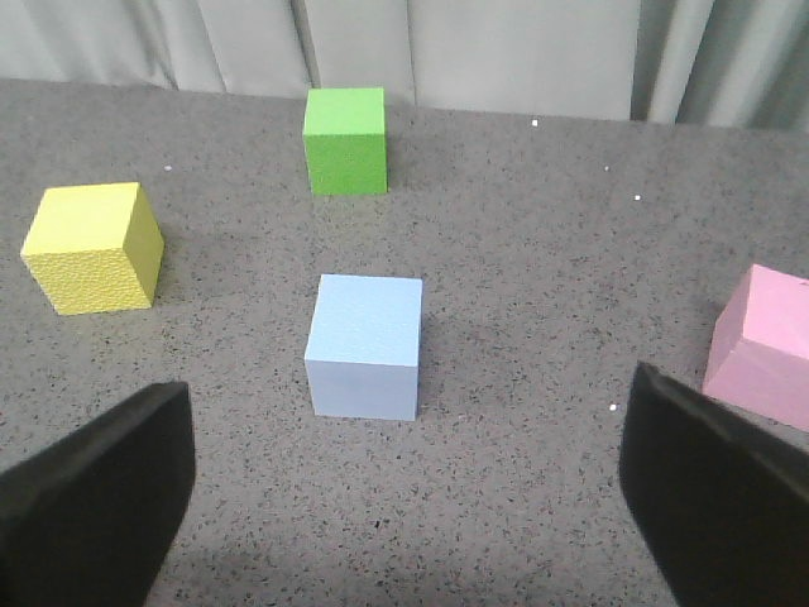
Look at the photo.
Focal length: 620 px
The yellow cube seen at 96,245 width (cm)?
About 9.0 cm
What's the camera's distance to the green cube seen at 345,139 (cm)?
About 45.6 cm
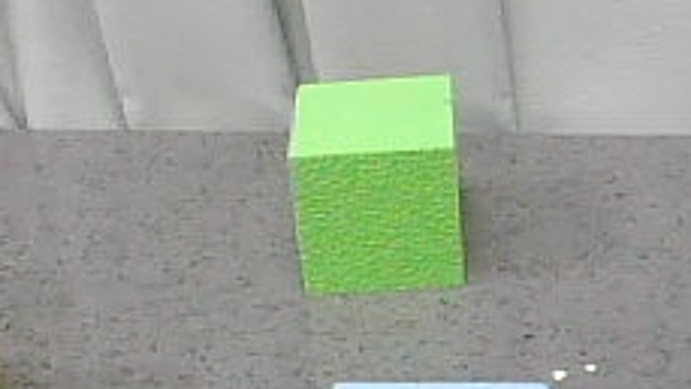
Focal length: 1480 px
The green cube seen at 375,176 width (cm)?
About 6.1 cm
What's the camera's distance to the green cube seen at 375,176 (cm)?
About 53.0 cm
